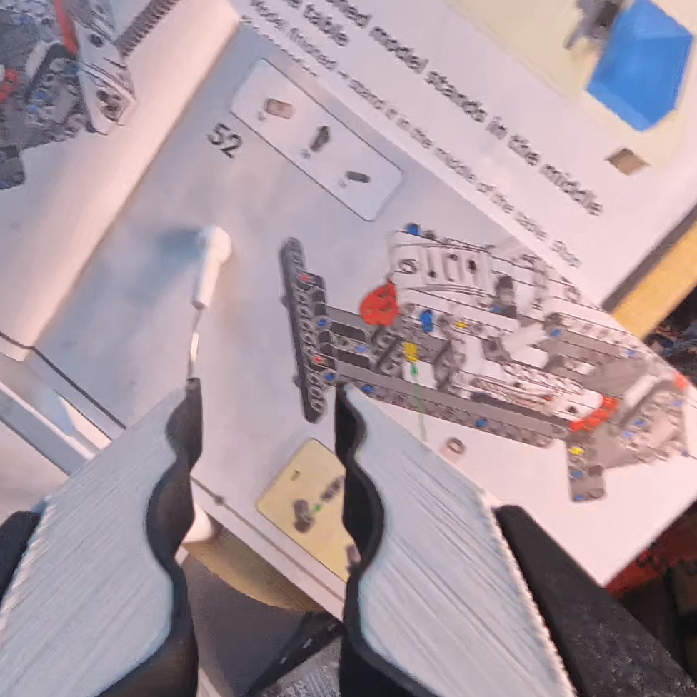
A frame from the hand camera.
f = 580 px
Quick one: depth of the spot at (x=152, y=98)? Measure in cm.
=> about 17.9 cm
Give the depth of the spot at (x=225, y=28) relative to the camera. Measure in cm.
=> about 17.9 cm
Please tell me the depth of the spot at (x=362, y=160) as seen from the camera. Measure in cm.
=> about 17.9 cm
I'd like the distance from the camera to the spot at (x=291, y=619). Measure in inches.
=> about 14.1 in
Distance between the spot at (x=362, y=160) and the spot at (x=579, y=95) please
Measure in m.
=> about 0.060 m
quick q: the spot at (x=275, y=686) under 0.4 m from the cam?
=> yes
